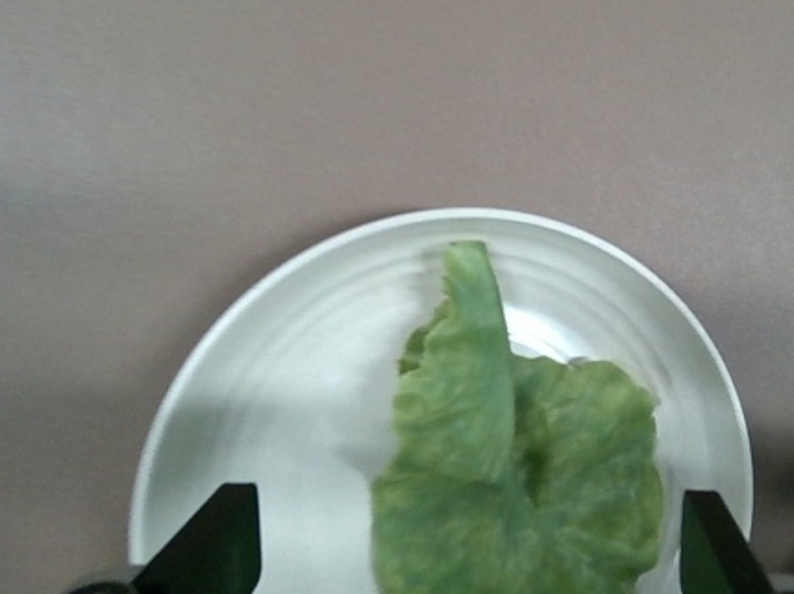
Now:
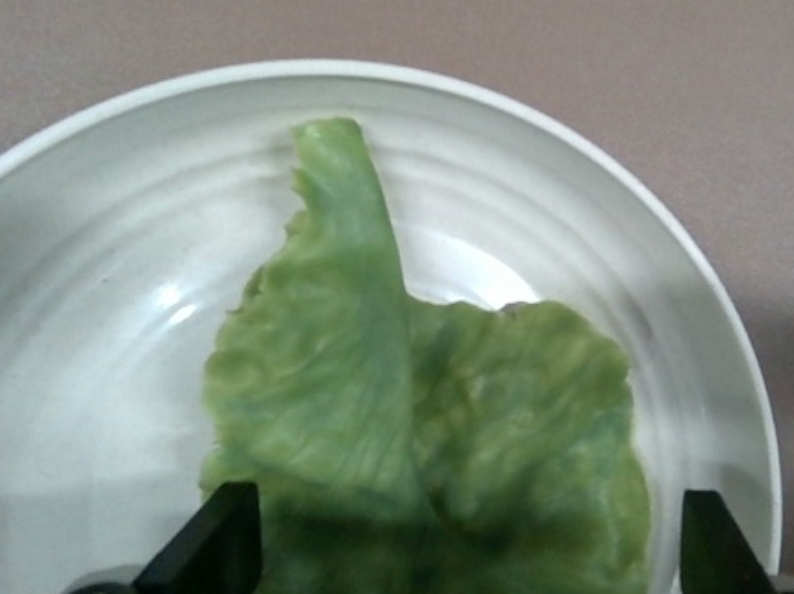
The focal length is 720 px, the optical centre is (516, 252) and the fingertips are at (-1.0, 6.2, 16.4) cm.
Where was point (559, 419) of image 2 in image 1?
[606, 439]
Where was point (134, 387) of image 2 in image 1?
[332, 405]
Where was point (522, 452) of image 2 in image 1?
[580, 460]
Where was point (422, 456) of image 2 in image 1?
[516, 460]
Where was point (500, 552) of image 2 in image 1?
[562, 525]
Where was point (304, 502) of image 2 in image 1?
[442, 490]
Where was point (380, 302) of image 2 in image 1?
[495, 363]
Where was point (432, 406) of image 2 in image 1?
[521, 425]
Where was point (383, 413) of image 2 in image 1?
[496, 434]
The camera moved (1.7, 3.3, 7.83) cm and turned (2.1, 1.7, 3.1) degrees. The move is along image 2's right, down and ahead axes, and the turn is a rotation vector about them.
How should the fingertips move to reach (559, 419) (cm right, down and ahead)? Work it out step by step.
Same point in image 1: (606, 439)
Lens distortion: small
Without the rotation = (606, 439) rotated by (-2.1, -1.7, -3.1) degrees = (596, 462)
Shift in y = 462 − 419 = 43 px
Pixels from centre = 462 − 252 = 210 px
Depth = (focal length × move down − pixels from centre × move ahead) / shift = (720 × 3.3 − 210 × 7.83) / 43 = (2376 − 1644.3) / 43 = 731.7 / 43 = 17.0 cm
Right of the camera = (x − centre x) × depth / focal length = (559 − 516) × 17.0 / 720 = 1.0 cm
Down from the camera = (y − centre y) × depth / focal length = (419 − 252) × 17.0 / 720 = 3.9 cm
Offset = (right, down, depth) − fingertips = (1.0, 3.9, 17.0) − (-1.0, 6.2, 16.4) = (2.0, -2.3, 0.6) cm
Between the fingers? no
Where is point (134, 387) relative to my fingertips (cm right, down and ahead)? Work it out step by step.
Same point in image 1: (332, 405)
Lens distortion: small
Without the rotation = (332, 405) rotated by (-2.1, -1.7, -3.1) degrees = (317, 445)
Shift in x = 317 − 134 = 183 px
Pixels from centre = 317 − 516 = -199 px
Depth = (focal length × move right − pixels from centre × move ahead) / shift = (720 × 1.7 − (-199) × 7.83) / 183 = (1224 − (-1558.17)) / 183 = 2782.17 / 183 = 15.2 cm
Right of the camera = (x − centre x) × depth / focal length = (134 − 516) × 15.2 / 720 = -8.1 cm
Down from the camera = (y − centre y) × depth / focal length = (387 − 252) × 15.2 / 720 = 2.9 cm
Offset = (right, down, depth) − fingertips = (-8.1, 2.9, 15.2) − (-1.0, 6.2, 16.4) = (-7.1, -3.3, -1.2) cm
Between the fingers? no
